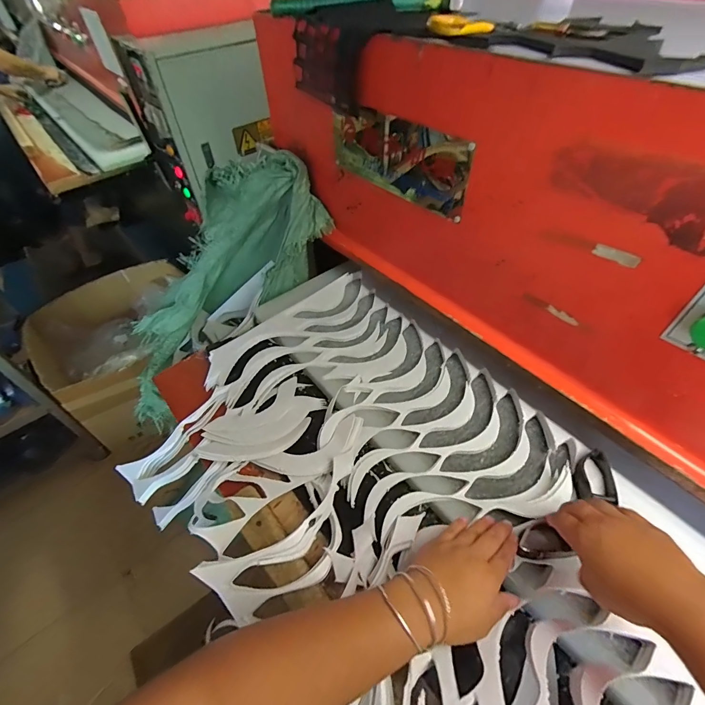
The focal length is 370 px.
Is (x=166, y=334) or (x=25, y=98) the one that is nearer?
(x=166, y=334)

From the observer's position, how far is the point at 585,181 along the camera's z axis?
36.2 cm

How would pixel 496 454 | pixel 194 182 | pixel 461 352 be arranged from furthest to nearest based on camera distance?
pixel 194 182, pixel 461 352, pixel 496 454

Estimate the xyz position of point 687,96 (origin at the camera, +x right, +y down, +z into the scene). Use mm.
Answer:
(257, -196, 281)

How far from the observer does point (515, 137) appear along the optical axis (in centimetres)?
39.0

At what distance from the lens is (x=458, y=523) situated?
1.454ft

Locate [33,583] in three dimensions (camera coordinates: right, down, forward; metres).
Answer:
(-1.094, 0.792, 1.255)

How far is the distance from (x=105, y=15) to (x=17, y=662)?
6.520 feet

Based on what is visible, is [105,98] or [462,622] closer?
[462,622]

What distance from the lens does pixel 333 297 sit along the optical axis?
29.60 inches

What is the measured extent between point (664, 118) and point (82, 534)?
1.813 metres

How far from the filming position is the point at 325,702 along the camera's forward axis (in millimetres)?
289

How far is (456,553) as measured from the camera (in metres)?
0.384

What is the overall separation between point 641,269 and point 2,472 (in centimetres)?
197.3

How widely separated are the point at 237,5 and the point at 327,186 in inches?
32.52

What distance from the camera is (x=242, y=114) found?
3.361 ft

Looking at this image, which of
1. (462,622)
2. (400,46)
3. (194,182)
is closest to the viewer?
(462,622)

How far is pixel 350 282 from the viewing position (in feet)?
2.522

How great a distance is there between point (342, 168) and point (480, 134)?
0.286 metres

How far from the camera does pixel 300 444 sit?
0.563 meters

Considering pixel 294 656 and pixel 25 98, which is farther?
pixel 25 98

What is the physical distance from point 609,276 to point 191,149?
1.069 m

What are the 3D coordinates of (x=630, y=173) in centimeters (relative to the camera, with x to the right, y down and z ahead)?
(25.0, -16.1, 33.0)
